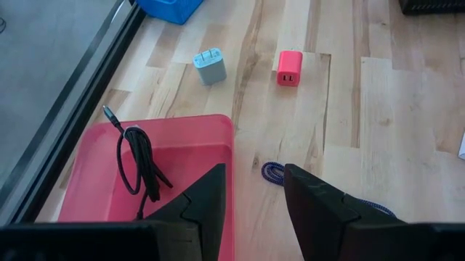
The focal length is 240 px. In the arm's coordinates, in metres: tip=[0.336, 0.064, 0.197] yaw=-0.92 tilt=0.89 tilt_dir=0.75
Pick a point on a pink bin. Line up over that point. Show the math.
Pink bin: at (192, 140)
Going straight down, the gripper lands at: (263, 232)
Error right in the picture: about -0.089 m
Error up in the picture: about 0.116 m
Picture right, in the arm's axes = (cos(yaw), sin(yaw)) = (cos(-0.92), sin(-0.92)) = (0.606, -0.796)
Picture up, in the arm's axes = (-sin(yaw), cos(yaw)) = (0.796, 0.606)
Move = error right * picture right + error up * picture up = -0.089 * (0.606, -0.796) + 0.116 * (0.796, 0.606) = (0.038, 0.141) m
New position = tip + move = (0.336, 0.064) + (0.038, 0.141) = (0.374, 0.205) m
Length of the move = sqrt(0.038^2 + 0.141^2) = 0.146 m
Lined up already (within 0.02 m)? 0.146 >= 0.02, so no
